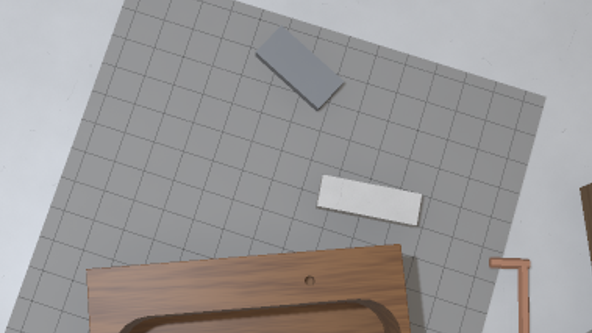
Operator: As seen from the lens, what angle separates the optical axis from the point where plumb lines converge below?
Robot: 12°
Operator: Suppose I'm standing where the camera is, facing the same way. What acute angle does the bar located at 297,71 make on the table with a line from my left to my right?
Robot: 42°
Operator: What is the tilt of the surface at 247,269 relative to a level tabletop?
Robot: 0°
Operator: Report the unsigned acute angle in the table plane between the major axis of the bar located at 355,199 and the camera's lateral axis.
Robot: 11°
